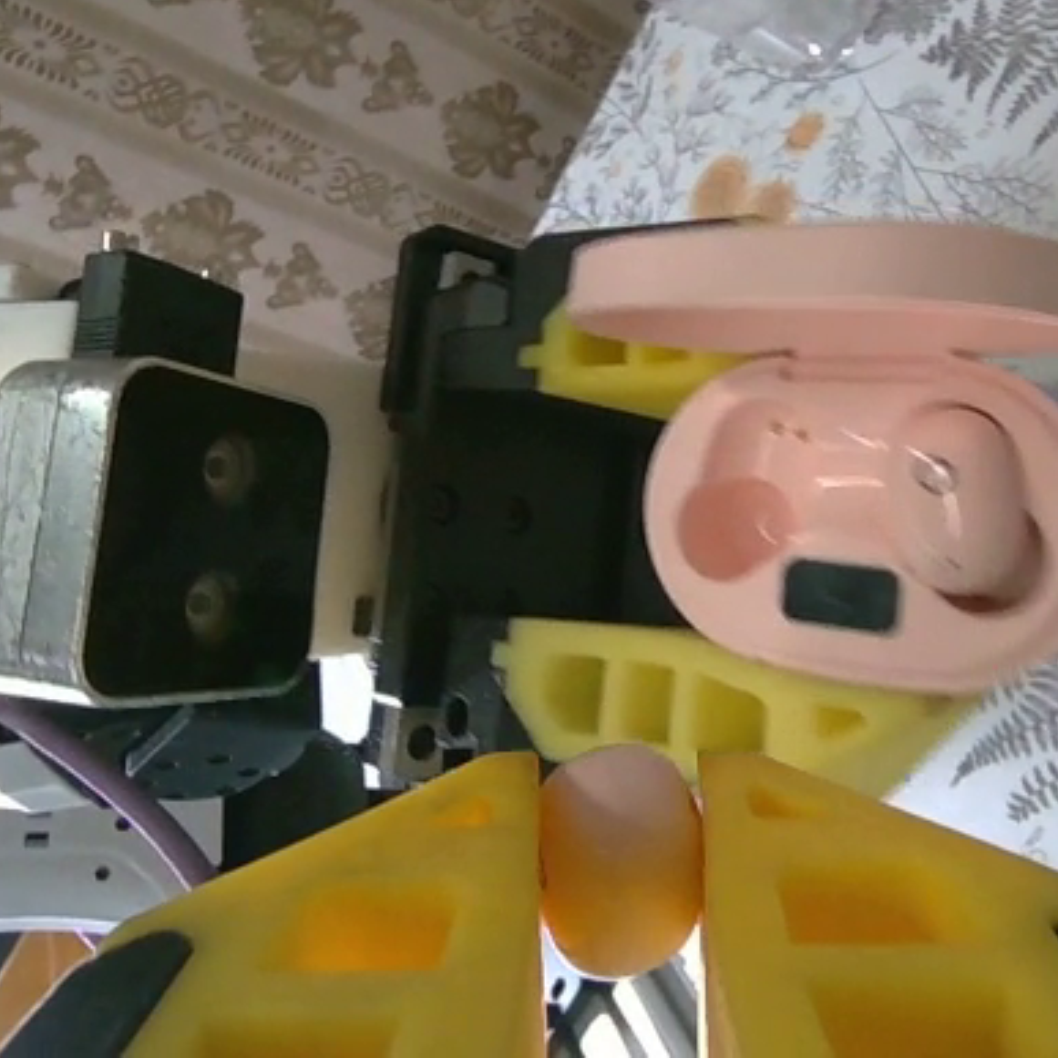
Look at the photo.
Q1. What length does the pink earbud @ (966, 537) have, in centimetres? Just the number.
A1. 2.2

